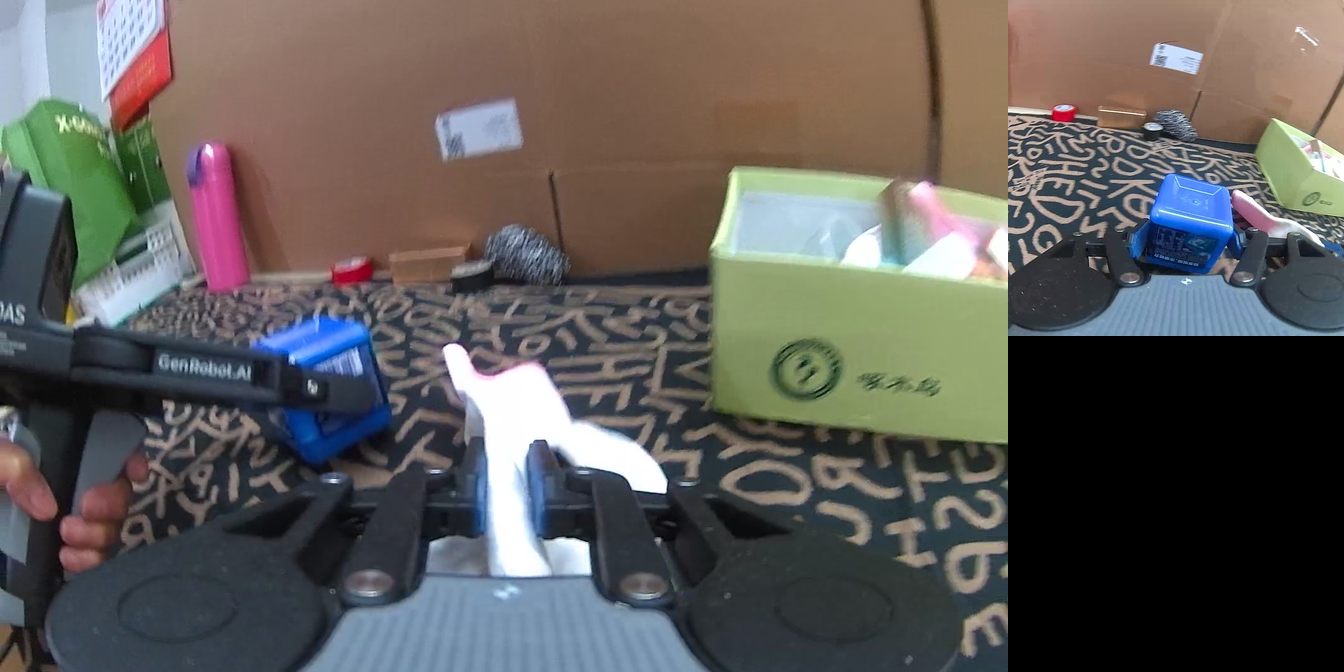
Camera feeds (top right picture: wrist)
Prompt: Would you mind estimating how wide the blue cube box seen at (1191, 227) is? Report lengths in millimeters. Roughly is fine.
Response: Roughly 50 mm

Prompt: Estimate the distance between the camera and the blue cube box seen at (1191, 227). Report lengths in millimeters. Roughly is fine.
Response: Roughly 106 mm

